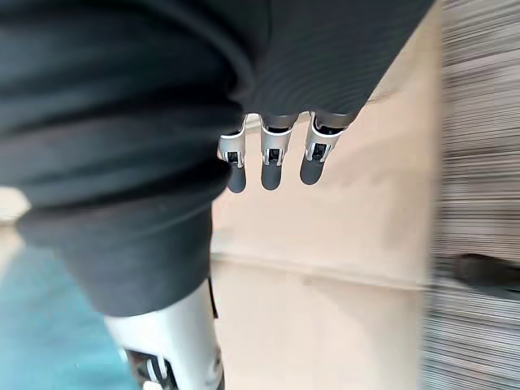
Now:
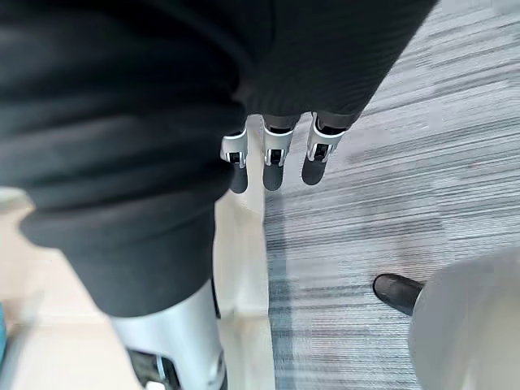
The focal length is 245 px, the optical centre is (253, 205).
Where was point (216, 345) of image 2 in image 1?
on the gripper
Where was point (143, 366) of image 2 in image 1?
on the gripper
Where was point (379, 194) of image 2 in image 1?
out of view
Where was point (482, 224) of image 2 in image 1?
out of view
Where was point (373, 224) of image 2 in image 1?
out of view
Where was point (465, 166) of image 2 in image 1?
out of view
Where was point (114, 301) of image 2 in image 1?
on the gripper
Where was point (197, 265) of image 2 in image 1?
on the gripper
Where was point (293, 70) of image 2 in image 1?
on the gripper
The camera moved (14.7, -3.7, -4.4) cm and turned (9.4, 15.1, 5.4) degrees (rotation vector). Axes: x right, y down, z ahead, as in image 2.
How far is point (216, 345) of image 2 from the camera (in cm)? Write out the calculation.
Same point in image 1: it moves with the camera, so can't triangulate
Depth by eye ≈ 7.3 cm
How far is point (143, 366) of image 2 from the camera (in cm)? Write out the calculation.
Same point in image 1: it moves with the camera, so can't triangulate
Depth by eye ≈ 6.5 cm
